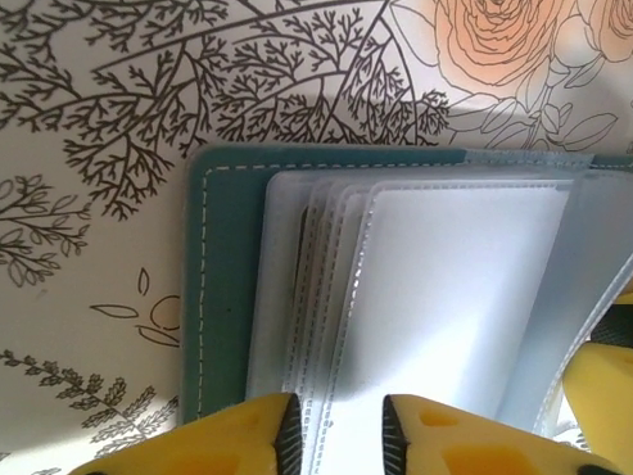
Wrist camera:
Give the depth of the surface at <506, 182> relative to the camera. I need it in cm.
10.5 centimetres or so.
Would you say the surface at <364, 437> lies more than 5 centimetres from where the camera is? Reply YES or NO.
YES
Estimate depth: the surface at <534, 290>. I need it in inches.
I'd say 5.1 inches.
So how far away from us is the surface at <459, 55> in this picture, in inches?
Estimated at 3.9 inches.
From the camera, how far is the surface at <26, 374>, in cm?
About 8.4 centimetres from the camera.
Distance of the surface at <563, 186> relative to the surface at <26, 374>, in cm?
Estimated: 11.7 centimetres.
